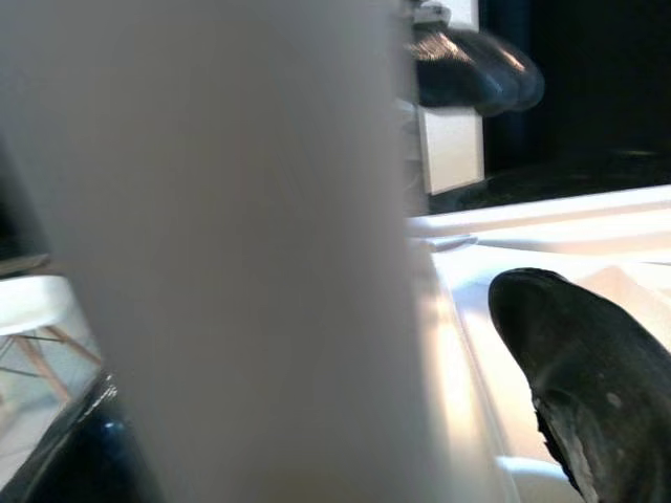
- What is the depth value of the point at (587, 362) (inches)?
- ~2.6 inches
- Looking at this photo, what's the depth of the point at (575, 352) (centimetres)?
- ~6.8 centimetres
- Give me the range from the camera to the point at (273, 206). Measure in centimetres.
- ~5.9 centimetres
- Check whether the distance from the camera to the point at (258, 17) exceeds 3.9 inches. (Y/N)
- N
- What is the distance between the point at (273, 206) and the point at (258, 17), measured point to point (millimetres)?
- ~25 millimetres
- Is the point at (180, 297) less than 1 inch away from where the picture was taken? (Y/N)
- N
